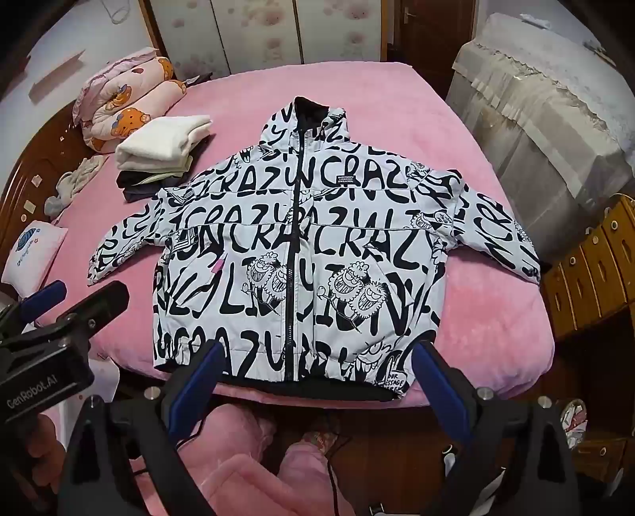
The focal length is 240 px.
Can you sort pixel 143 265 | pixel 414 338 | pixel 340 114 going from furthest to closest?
pixel 340 114 > pixel 143 265 > pixel 414 338

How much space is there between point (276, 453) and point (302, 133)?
109.8 cm

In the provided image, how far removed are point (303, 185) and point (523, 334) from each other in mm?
597

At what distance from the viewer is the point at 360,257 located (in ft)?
1.426

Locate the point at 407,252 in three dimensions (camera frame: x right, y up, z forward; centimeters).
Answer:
(16.6, 3.6, 43.1)

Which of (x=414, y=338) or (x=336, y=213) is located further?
(x=336, y=213)

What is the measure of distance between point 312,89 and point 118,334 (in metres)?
1.186

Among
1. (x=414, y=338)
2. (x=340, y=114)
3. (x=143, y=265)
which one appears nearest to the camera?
(x=414, y=338)

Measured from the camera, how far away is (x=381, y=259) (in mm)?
430

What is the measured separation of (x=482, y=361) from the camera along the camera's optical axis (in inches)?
13.54

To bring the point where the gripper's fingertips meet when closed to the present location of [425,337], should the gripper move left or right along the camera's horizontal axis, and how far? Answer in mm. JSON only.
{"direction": "right", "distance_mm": 173}

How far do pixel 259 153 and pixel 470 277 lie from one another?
616mm

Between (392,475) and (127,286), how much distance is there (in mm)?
1082

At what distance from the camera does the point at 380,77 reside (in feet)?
3.090

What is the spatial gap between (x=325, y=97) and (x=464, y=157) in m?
0.619

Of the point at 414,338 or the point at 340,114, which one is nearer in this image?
the point at 414,338

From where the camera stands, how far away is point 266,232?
1.645 ft

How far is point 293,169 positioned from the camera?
58.5cm

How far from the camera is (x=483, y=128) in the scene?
105.4 cm

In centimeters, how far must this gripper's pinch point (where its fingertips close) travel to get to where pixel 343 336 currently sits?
25.7

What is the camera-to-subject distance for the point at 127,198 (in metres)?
0.639

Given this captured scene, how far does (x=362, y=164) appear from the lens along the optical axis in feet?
1.802

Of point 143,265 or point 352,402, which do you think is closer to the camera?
point 352,402

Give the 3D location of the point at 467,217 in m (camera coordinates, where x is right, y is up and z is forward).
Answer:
(0.336, 0.124, 0.468)

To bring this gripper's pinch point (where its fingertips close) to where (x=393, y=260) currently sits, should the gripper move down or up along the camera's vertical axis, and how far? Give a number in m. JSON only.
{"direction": "up", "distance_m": 0.057}

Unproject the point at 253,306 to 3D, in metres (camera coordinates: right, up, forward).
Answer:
(-0.115, -0.061, 0.424)

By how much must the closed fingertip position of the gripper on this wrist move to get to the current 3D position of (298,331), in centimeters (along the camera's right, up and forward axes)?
(-3.3, -5.9, 26.0)
